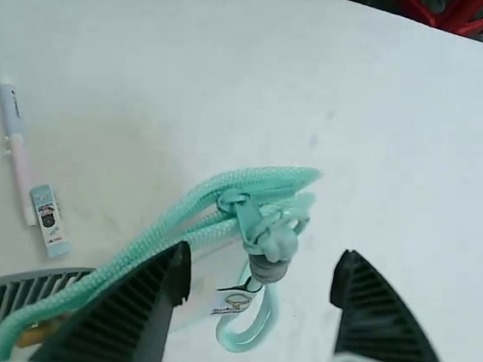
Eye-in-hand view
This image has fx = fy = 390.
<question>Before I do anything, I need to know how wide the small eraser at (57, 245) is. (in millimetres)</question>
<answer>16 millimetres</answer>
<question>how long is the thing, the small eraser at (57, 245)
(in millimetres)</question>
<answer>61 millimetres</answer>
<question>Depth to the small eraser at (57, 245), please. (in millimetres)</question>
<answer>310 millimetres</answer>
